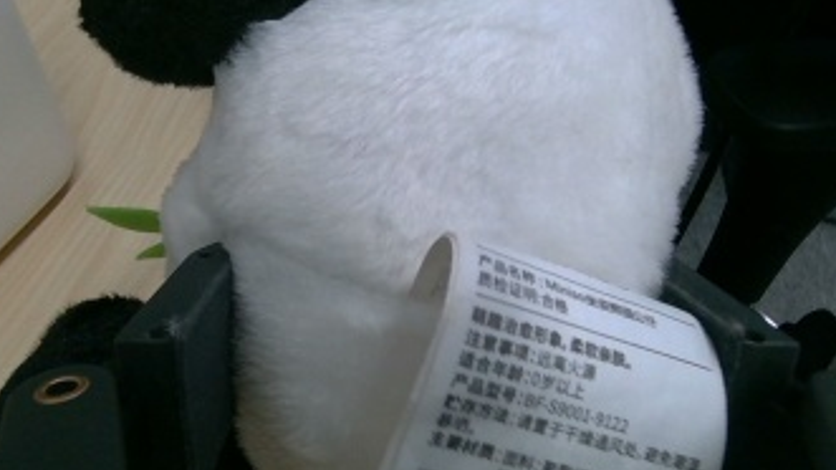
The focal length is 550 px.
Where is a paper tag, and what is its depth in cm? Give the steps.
Location: (559, 440)
Opposite edges: (415, 390), (721, 464)
Apparent span = √((721 - 415)² + (464 - 390)²) = 315 px
Real span ≈ 3.8 cm
Depth = focal length × real span / apparent span = 550 × 3.8 / 315 = 6.6 cm
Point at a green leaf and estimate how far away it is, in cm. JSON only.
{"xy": [150, 251], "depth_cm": 27.7}
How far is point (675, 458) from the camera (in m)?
0.063
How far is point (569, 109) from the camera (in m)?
0.083
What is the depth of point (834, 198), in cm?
40.1
